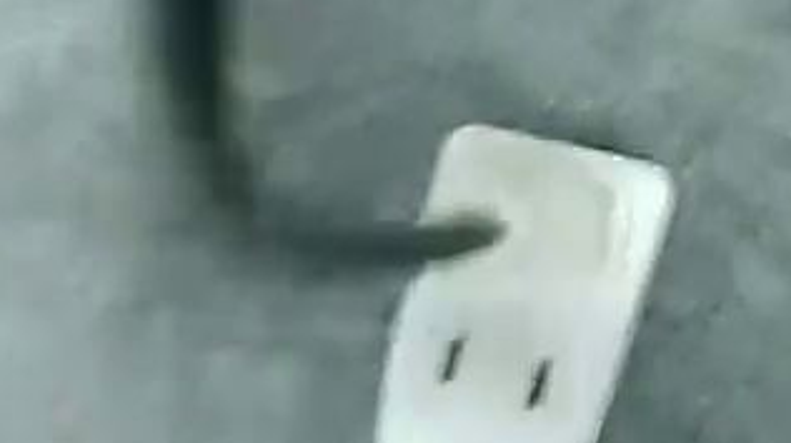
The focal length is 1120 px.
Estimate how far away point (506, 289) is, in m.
0.148
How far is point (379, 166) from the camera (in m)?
0.175
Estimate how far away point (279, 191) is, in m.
0.180
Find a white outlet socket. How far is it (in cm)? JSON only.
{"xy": [521, 344], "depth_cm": 14.9}
